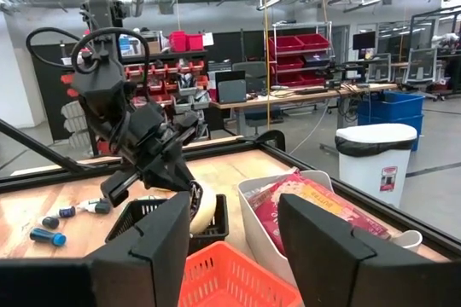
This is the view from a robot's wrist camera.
**Question:** Which direction along the image's vertical axis must the gripper shift to point at the orange basket located at (224,281)?
**Answer:** down

**Question:** distance gripper fingertips→the blue cap located at (60,239), in inches?
**Answer:** 15.8 in

**Question:** distance camera the orange basket located at (224,281)
(Unit: inches)
**Answer:** 11.7 in

